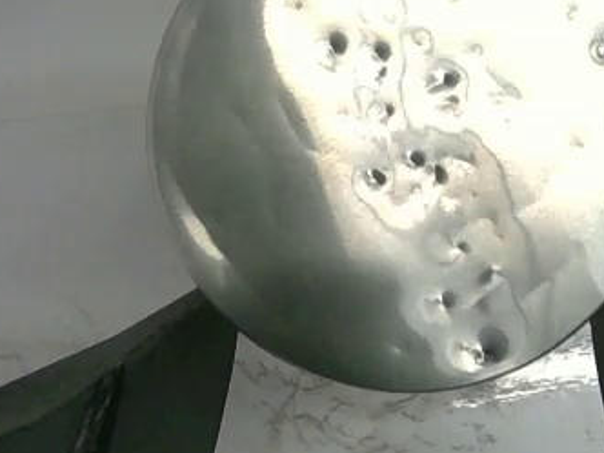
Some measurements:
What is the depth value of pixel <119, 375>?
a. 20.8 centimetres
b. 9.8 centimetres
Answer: b.
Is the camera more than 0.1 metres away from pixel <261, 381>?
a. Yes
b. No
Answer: a.
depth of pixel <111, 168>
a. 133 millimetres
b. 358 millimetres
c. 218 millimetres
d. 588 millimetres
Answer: c.
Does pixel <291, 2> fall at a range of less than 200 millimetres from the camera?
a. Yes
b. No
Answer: a.
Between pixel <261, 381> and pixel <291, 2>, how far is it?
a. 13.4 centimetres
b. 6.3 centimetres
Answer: a.
